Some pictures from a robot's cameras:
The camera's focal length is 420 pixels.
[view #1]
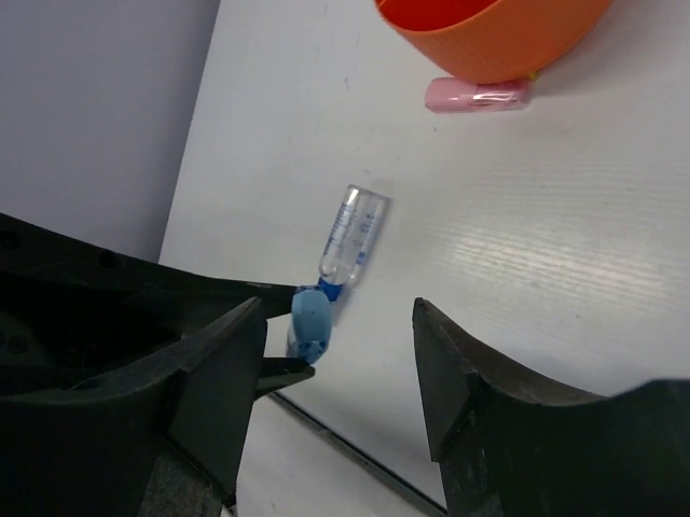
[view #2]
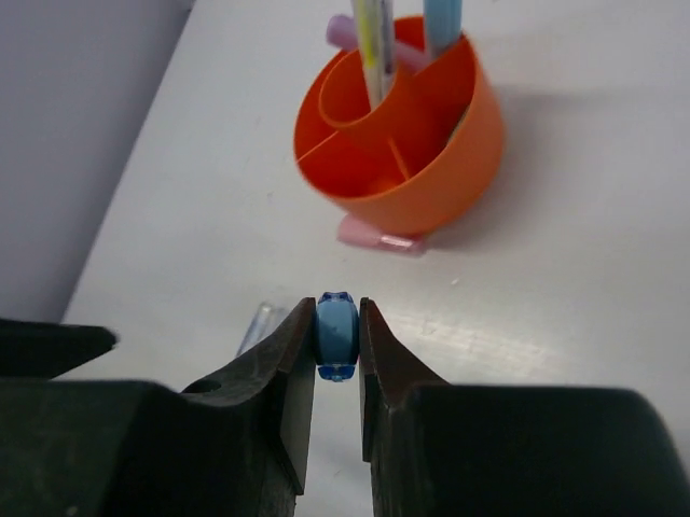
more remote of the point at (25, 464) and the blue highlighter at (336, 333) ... the blue highlighter at (336, 333)
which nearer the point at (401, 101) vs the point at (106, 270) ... the point at (401, 101)
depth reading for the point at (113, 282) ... 601 millimeters
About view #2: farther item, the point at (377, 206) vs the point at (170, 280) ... the point at (170, 280)
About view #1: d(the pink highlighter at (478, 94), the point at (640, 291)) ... 178 millimeters
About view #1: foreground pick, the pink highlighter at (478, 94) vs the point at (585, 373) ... the point at (585, 373)
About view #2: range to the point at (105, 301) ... 599 millimeters
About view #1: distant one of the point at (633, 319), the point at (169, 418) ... the point at (633, 319)
